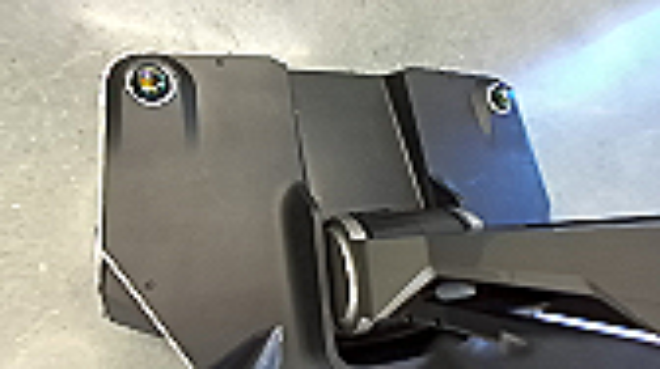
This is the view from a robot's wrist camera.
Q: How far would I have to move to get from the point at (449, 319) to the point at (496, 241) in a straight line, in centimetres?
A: About 10.5cm
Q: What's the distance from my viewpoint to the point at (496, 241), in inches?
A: About 9.7in
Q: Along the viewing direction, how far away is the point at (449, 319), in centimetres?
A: About 31.4cm
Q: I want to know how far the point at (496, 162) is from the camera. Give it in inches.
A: About 23.0in
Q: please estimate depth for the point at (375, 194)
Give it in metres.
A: About 0.521m
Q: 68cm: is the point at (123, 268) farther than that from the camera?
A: No
